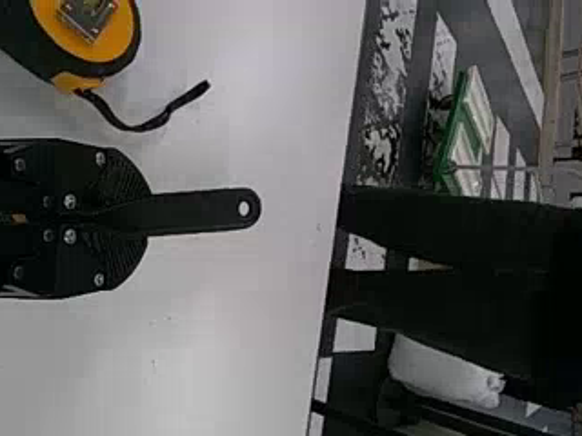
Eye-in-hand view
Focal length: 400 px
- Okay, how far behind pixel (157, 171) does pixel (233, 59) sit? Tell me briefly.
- Roughly 0.056 m farther from the camera.
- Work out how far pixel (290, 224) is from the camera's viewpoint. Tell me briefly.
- Estimated at 0.414 m.
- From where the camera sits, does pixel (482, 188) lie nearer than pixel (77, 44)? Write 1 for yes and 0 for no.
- 0
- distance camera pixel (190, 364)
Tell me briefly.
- Maybe 0.320 m.
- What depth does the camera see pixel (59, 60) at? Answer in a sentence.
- I'd estimate 0.208 m.
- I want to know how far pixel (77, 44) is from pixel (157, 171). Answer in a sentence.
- It comes to 0.104 m.
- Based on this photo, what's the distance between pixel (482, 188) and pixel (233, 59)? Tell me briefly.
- roughly 3.687 m
